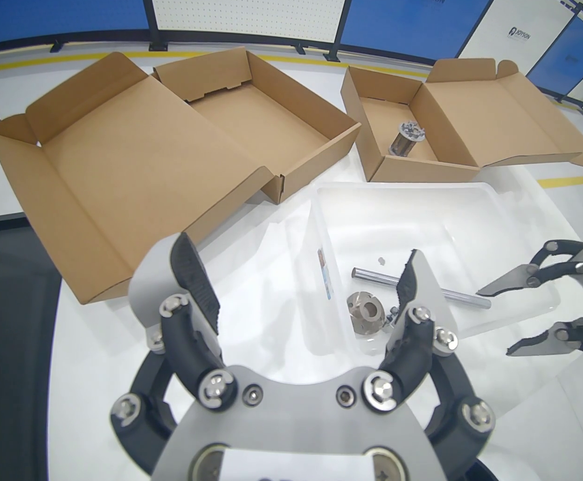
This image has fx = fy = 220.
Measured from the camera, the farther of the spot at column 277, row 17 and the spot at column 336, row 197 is the spot at column 277, row 17.
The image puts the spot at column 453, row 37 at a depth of 184.5 centimeters.
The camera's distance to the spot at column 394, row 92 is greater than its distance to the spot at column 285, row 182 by 24.9 centimeters.
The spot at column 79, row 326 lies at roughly 23.8 centimeters from the camera.
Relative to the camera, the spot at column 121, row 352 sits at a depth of 23.4 centimeters.
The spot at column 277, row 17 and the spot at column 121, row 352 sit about 206.4 centimeters from each other.
